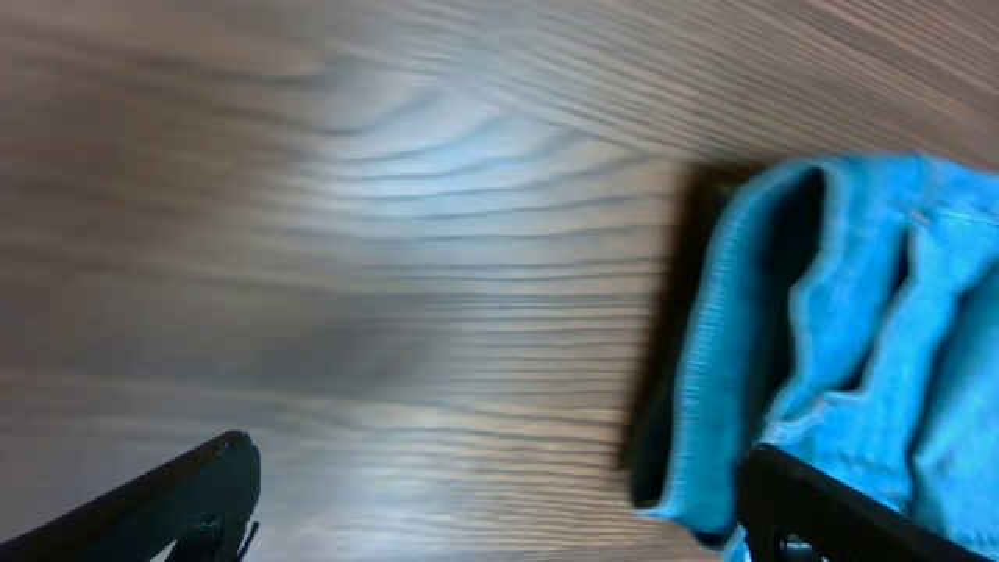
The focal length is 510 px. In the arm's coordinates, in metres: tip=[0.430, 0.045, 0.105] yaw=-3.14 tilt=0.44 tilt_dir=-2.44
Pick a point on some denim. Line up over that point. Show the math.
Denim: pixel (837, 367)
Going straight down, the gripper lands at: (401, 319)
Error right in the picture ≈ 0.211 m
Error up in the picture ≈ -0.034 m
Picture right, in the arm's axes = (cos(yaw), sin(yaw)) = (cos(-3.14), sin(-3.14)) = (-1.000, -0.002)
Picture up, in the arm's axes = (-sin(yaw), cos(yaw)) = (0.002, -1.000)
Move = error right × picture right + error up × picture up = 0.211 × (-1.000, -0.002) + (-0.034) × (0.002, -1.000) = (-0.211, 0.034) m
Goal = tip + move = (0.430, 0.045) + (-0.211, 0.034) = (0.219, 0.079) m
Length of the move = √((-0.211)² + 0.034²) = 0.214 m
Lined up before the move (within 0.02 m)? 0.214 ≥ 0.02, so no
